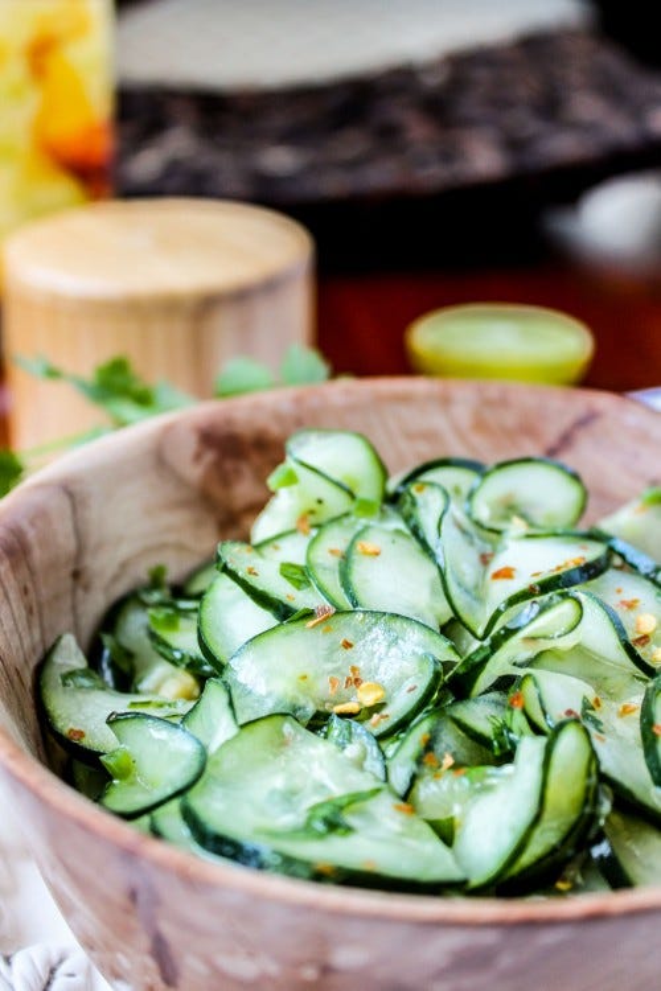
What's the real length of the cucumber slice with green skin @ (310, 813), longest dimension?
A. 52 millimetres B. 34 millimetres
A

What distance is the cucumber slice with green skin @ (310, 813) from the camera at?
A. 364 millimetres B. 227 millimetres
A

